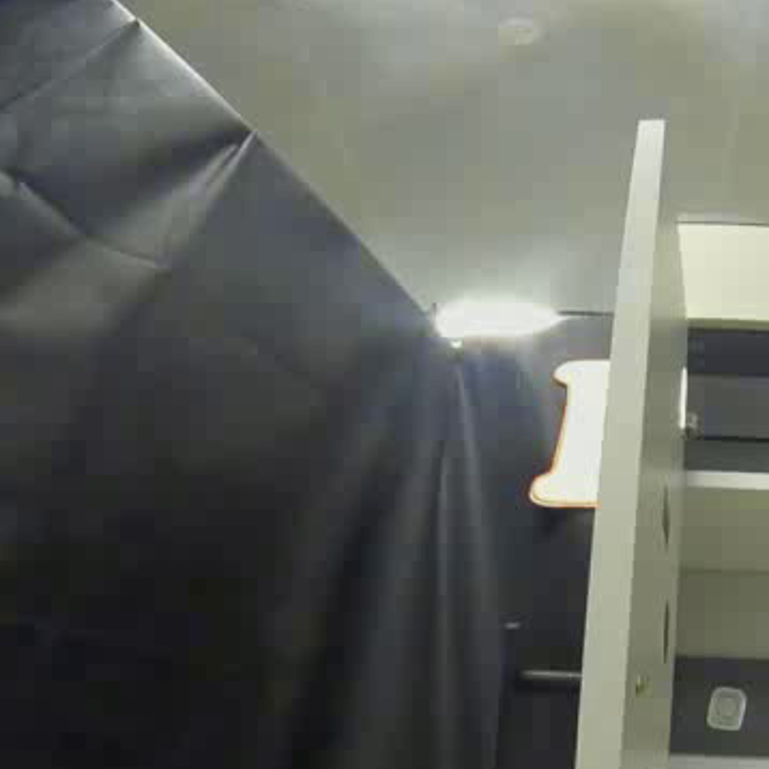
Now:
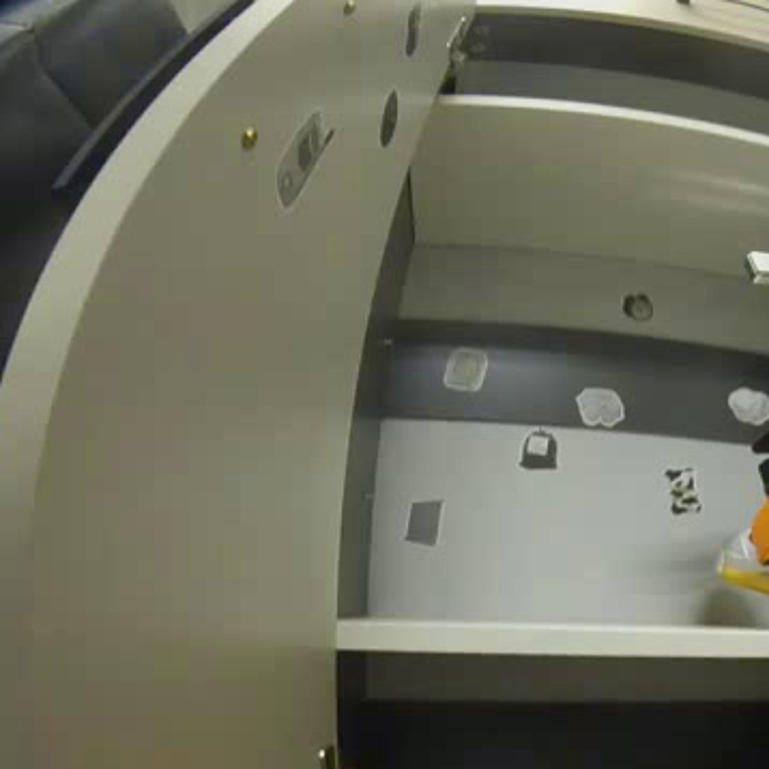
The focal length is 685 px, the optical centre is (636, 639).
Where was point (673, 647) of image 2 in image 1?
out of view
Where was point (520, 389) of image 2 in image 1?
out of view
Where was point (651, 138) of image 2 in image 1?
out of view
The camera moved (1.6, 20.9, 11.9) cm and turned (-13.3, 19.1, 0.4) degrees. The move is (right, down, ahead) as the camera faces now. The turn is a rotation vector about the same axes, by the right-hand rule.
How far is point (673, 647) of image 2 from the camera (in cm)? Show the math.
Match in image 1: out of view, so can't triangulate
Depth by eye ≈ 38.3 cm
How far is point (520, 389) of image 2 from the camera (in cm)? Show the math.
Match in image 1: out of view, so can't triangulate
Depth by eye ≈ 63.5 cm
